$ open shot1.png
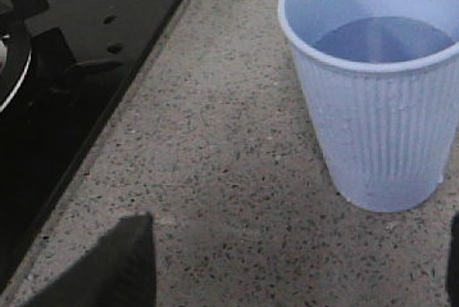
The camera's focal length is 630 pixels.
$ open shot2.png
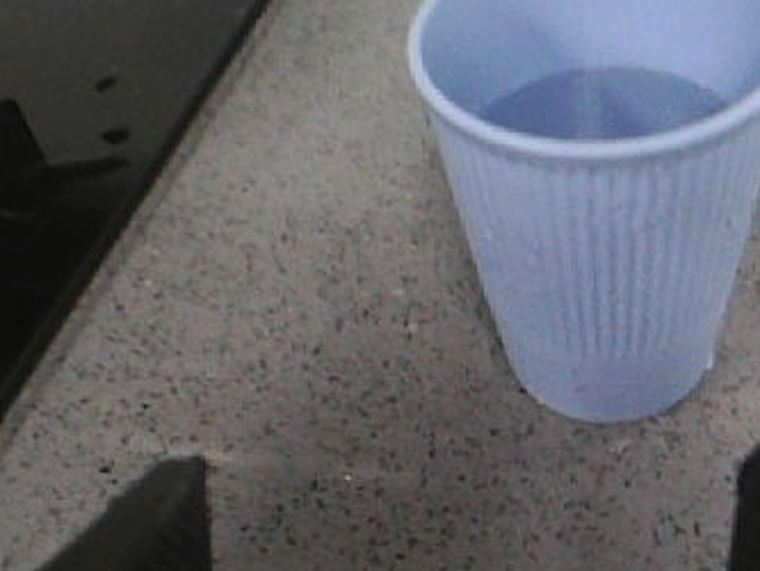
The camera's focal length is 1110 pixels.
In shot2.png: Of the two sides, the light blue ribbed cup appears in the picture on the right.
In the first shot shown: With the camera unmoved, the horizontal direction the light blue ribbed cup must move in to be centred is left.
